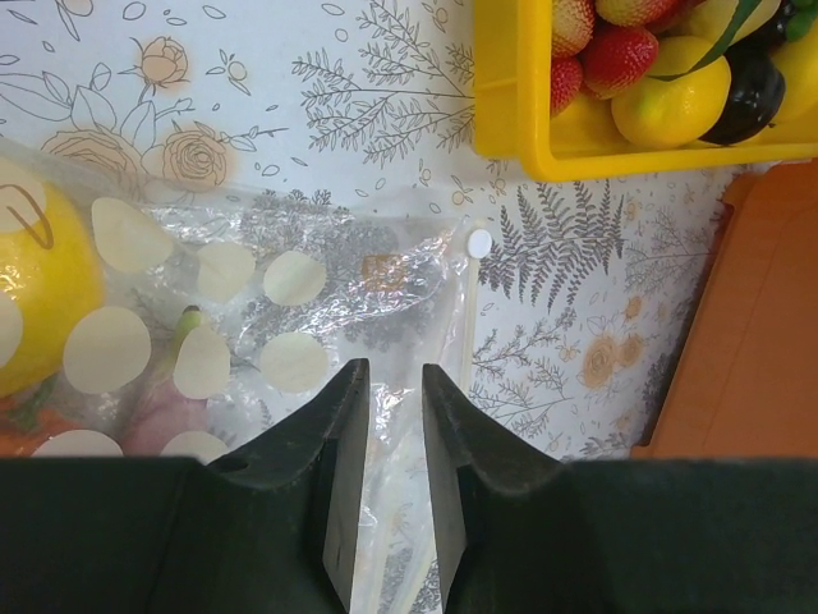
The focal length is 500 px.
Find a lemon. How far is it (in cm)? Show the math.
Location: (53, 280)
Edge pixels: (52, 187), (52, 374)
Size in pixels = 374 - 187 = 187 px
Real size ≈ 5.6 cm
Distance = focal length * real size / size in pixels = 500 * 5.6 / 187 = 15.0 cm
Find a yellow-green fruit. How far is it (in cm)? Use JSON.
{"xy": [796, 58], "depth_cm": 37.7}
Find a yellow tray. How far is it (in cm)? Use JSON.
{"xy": [580, 146], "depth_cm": 33.2}
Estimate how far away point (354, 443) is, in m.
0.10
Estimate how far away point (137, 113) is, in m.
0.20
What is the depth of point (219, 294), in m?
0.23
